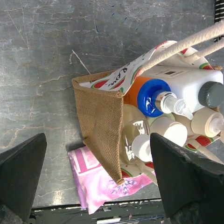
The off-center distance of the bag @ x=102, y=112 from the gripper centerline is 0.6cm right.
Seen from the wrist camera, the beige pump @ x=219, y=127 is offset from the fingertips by 18.4cm right.
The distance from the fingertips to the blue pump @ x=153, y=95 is 12.8cm.
